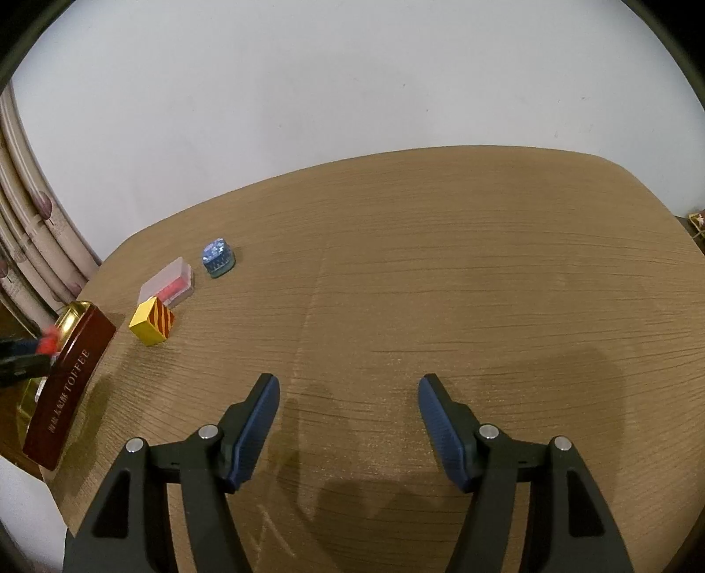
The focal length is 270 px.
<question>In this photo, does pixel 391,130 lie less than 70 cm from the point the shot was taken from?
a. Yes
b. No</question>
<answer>a</answer>
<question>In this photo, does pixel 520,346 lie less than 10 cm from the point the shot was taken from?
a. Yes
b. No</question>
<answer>b</answer>
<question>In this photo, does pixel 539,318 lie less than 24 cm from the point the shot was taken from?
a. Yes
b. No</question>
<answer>a</answer>
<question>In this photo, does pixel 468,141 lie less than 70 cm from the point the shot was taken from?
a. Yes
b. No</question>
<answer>a</answer>
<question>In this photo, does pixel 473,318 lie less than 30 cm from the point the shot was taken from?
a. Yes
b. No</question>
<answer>a</answer>
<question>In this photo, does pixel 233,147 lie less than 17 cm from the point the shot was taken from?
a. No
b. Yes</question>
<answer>a</answer>
